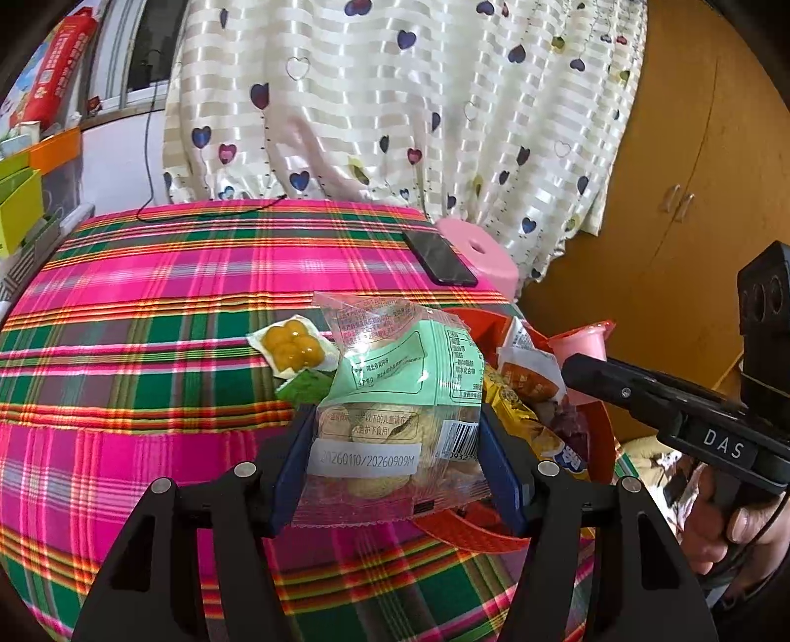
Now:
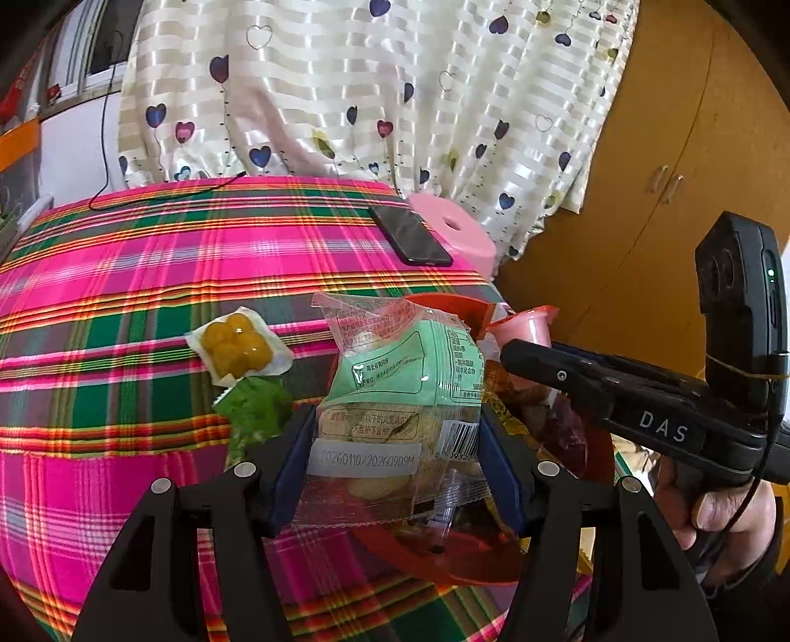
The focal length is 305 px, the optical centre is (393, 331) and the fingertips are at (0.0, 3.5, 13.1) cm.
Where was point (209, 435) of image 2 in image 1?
[269, 418]
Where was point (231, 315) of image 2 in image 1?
[288, 321]
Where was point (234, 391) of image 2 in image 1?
[294, 382]
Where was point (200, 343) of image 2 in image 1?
[261, 343]
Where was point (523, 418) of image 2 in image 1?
[537, 415]
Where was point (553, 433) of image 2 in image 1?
[560, 425]
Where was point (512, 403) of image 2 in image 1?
[527, 401]
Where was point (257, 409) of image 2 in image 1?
[314, 396]
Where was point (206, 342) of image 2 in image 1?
[266, 343]
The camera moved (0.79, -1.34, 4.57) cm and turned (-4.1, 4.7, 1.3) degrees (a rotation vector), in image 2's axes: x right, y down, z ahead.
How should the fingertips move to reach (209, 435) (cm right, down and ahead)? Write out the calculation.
In image 1: (269, 418)
Lens distortion: too large to triangulate
Depth by eye ≈ 16.1 cm
Right of the camera ≈ -11.8 cm
Down from the camera ≈ 6.7 cm
From the fingertips = (right, down, depth) - fingertips = (-11.8, 6.7, 16.1) - (0.0, 3.5, 13.1) = (-11.8, 3.2, 3.0) cm
If I closed now, would that point be between the fingertips? no
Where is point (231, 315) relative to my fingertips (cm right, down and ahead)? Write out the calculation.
In image 1: (288, 321)
Lens distortion: too large to triangulate
Depth by eye ≈ 21.3 cm
Right of the camera ≈ -12.6 cm
Down from the camera ≈ -1.2 cm
From the fingertips = (right, down, depth) - fingertips = (-12.6, -1.2, 21.3) - (0.0, 3.5, 13.1) = (-12.6, -4.7, 8.2) cm
If I closed now, would that point be between the fingertips? no
